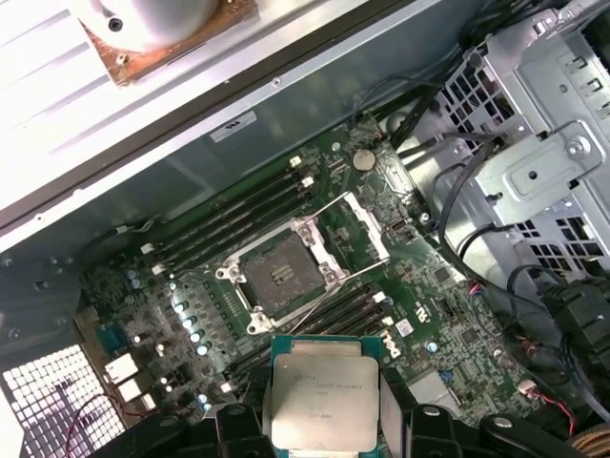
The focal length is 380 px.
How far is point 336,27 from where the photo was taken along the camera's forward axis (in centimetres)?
19.3

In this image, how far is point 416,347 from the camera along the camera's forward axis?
0.331 metres

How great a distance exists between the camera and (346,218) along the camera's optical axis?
0.339m

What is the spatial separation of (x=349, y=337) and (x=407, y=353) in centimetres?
18.8

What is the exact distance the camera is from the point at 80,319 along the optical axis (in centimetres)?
30.8

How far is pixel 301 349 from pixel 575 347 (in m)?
0.239

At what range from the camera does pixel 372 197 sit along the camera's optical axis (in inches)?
13.37

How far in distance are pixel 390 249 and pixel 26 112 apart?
1.229 ft

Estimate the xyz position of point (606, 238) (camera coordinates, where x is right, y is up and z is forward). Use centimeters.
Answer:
(21.0, -0.4, 25.8)

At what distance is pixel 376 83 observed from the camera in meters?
0.300

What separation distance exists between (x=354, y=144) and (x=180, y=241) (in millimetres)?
178

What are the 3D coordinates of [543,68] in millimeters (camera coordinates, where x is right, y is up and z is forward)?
(170, 116, 264)

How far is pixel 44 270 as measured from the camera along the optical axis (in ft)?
0.844

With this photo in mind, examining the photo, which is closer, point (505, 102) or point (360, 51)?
point (360, 51)

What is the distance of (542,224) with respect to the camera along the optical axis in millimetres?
308

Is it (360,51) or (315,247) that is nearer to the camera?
(360,51)

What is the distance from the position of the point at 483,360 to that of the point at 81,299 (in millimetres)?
351

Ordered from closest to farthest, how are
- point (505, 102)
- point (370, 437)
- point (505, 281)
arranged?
point (370, 437)
point (505, 102)
point (505, 281)

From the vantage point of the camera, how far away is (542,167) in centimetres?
25.8

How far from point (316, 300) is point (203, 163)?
15.3cm

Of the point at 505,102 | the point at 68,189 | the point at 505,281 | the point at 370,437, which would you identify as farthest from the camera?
the point at 505,281

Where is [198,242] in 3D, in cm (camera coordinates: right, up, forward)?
(-9.3, -0.9, 33.6)

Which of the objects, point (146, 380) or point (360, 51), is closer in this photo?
point (360, 51)
